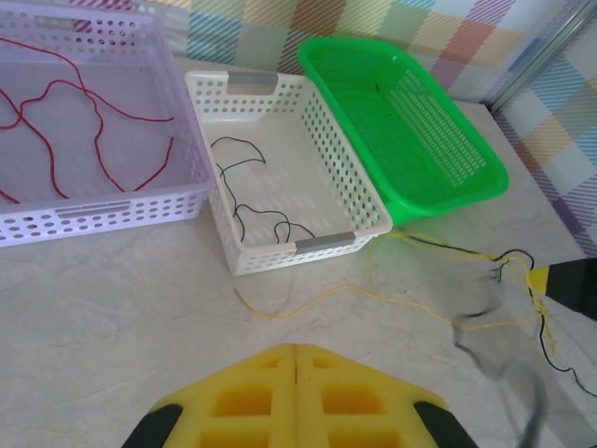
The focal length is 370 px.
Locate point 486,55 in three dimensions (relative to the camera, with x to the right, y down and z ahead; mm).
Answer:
(438, -384, 822)

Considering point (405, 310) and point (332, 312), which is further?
point (405, 310)

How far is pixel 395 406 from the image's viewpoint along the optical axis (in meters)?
0.06

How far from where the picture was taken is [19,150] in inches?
17.58

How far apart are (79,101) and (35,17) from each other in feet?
0.38

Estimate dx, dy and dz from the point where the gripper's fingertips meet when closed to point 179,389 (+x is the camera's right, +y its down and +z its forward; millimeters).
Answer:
(-115, 131, 274)

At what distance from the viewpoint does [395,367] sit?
0.45 m

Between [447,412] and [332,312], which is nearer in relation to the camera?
[447,412]

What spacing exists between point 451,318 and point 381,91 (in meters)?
0.47

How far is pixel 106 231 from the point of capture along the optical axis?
42.9 cm

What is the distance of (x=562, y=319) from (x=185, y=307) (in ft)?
1.95

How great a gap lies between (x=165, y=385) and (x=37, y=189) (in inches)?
10.83

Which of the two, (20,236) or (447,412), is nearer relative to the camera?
(447,412)

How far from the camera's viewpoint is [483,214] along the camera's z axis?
67.6 cm

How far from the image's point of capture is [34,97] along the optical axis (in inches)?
19.48

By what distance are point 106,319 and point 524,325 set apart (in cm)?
58.3

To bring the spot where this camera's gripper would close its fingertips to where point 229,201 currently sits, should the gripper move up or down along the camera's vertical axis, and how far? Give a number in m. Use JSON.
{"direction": "up", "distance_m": 0.068}

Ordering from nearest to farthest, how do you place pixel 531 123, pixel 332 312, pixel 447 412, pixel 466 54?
pixel 447 412 → pixel 332 312 → pixel 466 54 → pixel 531 123

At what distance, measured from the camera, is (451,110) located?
2.143 ft

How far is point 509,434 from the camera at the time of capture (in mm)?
453

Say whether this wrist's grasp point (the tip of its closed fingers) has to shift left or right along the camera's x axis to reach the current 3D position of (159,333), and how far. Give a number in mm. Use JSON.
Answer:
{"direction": "left", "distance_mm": 143}

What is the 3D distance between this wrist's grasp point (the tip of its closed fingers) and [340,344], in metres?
0.38

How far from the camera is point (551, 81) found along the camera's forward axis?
0.84 metres

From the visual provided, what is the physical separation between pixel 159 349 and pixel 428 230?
0.45 m

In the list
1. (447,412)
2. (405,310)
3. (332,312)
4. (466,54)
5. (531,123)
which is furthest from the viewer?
(531,123)

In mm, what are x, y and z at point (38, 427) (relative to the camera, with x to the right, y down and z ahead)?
(-223, 177, 318)

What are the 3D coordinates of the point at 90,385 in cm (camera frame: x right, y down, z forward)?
(-19.3, 15.2, 34.5)
